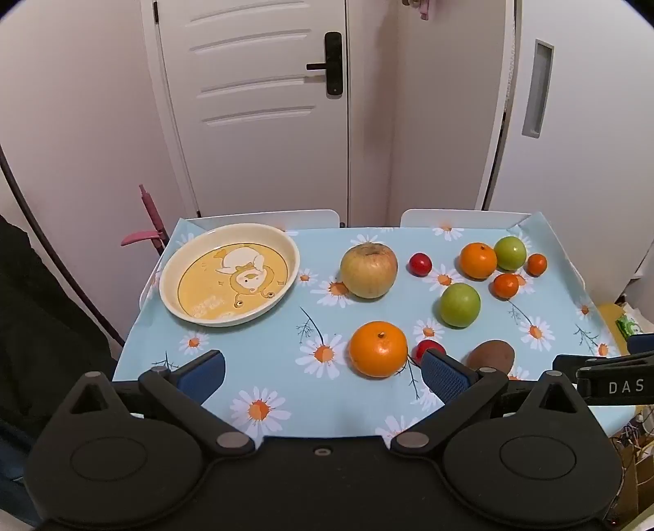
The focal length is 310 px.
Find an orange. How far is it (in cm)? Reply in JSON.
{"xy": [378, 347], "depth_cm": 29.7}
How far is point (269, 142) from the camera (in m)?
1.24
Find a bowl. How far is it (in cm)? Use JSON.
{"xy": [223, 279], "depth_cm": 43.1}
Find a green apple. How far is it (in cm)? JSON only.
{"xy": [460, 301], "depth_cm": 34.0}
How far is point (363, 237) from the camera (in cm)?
49.8
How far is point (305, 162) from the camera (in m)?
1.31
